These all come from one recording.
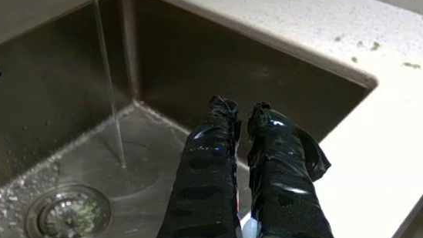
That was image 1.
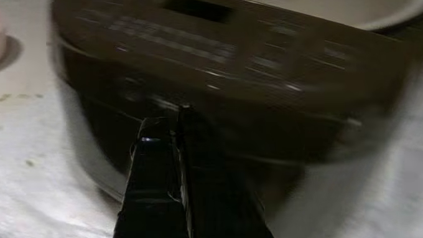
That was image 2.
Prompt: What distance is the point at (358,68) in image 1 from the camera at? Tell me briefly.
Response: Estimated at 57 centimeters.

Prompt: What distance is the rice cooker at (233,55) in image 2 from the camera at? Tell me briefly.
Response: Roughly 22 centimeters from the viewpoint.

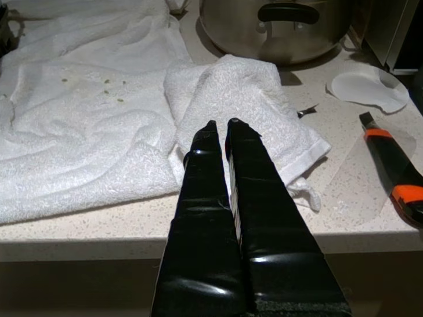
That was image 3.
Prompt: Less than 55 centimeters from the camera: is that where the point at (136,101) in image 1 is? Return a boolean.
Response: False

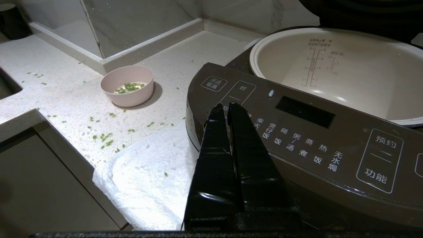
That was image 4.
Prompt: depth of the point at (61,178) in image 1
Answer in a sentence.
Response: Its depth is about 72 centimeters.

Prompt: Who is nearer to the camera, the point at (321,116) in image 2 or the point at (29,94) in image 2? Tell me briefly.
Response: Closer: the point at (321,116) in image 2

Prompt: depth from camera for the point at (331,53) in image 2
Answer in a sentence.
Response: I'd say 22 centimeters.

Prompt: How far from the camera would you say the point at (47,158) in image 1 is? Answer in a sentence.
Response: The camera is 74 centimeters from the point at (47,158) in image 1.

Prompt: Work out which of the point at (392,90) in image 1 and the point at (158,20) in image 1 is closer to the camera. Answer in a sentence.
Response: I'd say the point at (392,90) in image 1.

